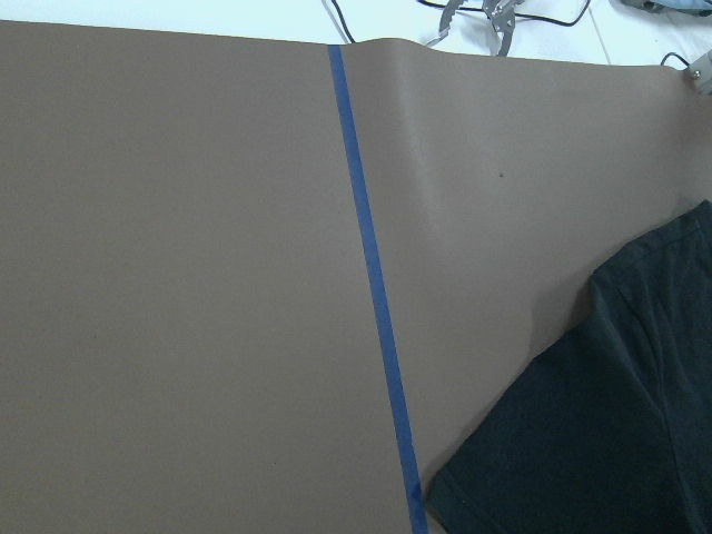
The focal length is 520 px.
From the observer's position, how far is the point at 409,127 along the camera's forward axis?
39.8 centimetres

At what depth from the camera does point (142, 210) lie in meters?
0.319

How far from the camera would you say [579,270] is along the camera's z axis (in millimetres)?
401

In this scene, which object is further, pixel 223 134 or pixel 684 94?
pixel 684 94

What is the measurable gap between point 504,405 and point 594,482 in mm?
78

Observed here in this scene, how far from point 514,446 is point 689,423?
5.78 inches

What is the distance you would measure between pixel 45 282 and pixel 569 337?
335 millimetres

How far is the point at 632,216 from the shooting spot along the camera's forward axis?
1.431ft

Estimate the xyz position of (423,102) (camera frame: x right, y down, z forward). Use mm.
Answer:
(53, -132, 410)

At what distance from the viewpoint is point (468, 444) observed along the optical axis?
12.87 inches

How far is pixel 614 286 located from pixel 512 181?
11.2 centimetres

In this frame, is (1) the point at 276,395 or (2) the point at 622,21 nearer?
(1) the point at 276,395

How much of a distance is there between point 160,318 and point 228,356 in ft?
0.147

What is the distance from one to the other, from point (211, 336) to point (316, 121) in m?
0.173

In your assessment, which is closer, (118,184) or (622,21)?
(118,184)

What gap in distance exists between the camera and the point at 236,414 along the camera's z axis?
11.62 inches

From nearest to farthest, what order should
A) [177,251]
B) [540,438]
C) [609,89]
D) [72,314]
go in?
1. [72,314]
2. [177,251]
3. [540,438]
4. [609,89]

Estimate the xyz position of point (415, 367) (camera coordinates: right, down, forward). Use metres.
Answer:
(0.038, 0.063, 0.336)

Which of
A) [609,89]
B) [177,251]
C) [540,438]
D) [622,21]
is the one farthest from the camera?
[622,21]

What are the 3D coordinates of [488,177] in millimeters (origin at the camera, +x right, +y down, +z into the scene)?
(103, -72, 405)

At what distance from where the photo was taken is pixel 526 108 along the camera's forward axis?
44.1 cm

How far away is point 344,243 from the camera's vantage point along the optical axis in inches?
13.80

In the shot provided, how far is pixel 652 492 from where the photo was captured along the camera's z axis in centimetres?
34.8
